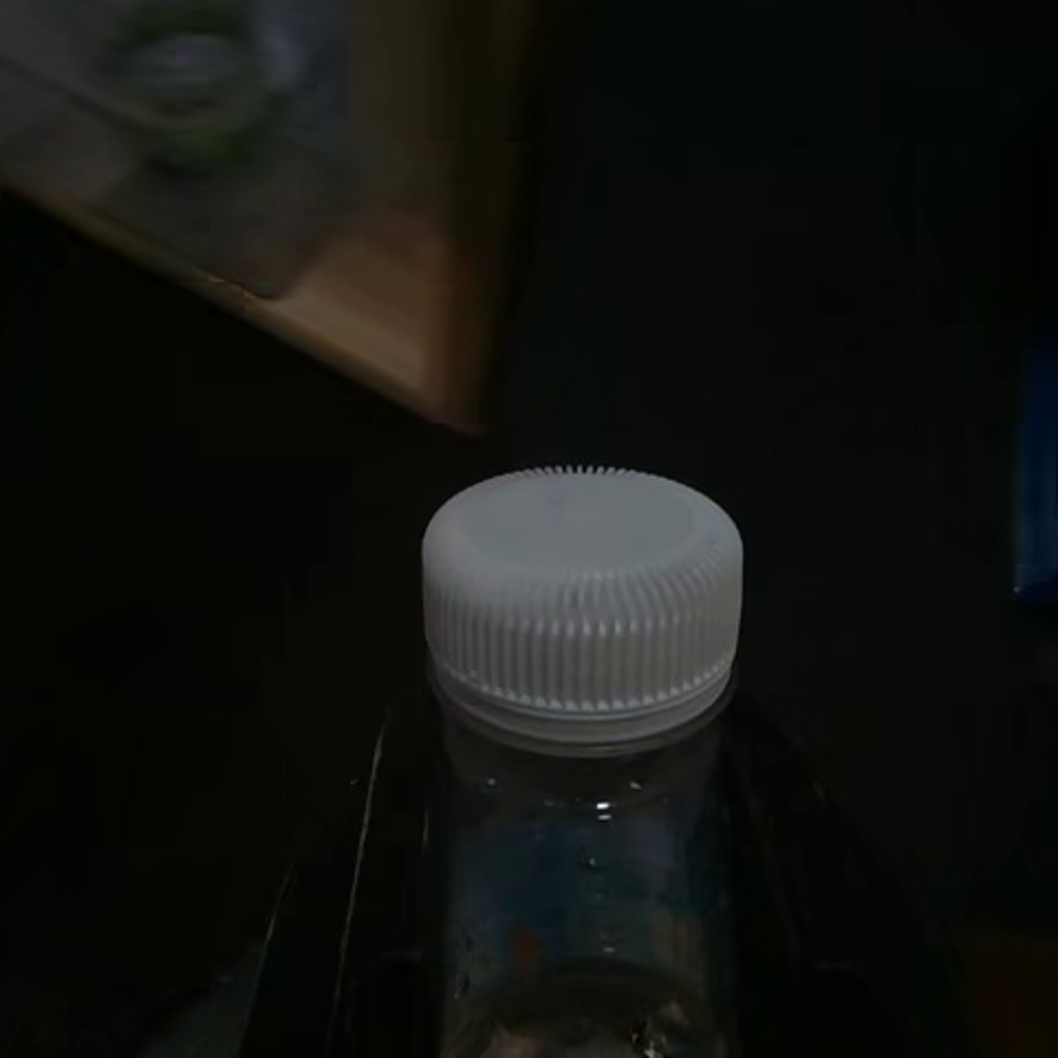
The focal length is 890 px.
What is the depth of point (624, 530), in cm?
7.7
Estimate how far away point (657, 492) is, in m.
0.08
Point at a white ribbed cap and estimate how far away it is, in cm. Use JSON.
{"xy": [583, 589], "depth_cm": 6.9}
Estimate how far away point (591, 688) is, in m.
0.07
